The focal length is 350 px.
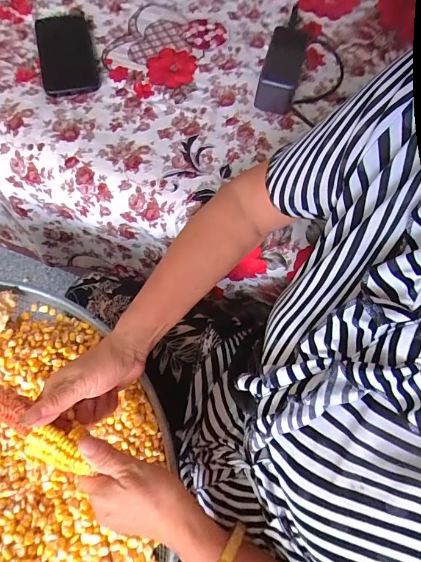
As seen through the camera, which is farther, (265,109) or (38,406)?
(265,109)

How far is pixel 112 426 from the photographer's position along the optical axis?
15.65 inches

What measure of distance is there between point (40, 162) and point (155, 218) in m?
0.166

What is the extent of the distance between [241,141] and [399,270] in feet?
1.131

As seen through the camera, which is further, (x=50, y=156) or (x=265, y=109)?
(x=265, y=109)

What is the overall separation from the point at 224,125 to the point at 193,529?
1.552 ft

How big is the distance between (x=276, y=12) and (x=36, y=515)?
0.799 m

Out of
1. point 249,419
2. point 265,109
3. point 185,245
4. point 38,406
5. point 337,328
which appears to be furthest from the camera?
point 265,109

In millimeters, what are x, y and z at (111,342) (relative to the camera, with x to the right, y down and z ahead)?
(-96, 60, 344)

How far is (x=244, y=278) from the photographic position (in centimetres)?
51.5

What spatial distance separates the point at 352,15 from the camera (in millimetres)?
615

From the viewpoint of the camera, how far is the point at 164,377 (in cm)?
47.6

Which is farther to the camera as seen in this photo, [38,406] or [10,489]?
[10,489]

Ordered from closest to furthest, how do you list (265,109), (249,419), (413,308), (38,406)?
1. (413,308)
2. (38,406)
3. (249,419)
4. (265,109)

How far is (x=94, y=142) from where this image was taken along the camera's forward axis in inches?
18.68

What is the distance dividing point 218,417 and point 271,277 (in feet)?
0.618

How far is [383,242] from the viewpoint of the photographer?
24.1 centimetres

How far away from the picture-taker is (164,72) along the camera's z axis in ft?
1.722

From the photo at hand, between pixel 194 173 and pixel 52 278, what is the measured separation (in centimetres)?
58.7

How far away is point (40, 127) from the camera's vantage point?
472 mm

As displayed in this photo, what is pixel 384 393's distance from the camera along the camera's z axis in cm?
21.6

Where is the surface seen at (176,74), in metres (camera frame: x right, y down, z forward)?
(-0.050, -0.307, 0.528)

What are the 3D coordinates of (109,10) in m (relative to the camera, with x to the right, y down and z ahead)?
(-0.163, -0.435, 0.571)
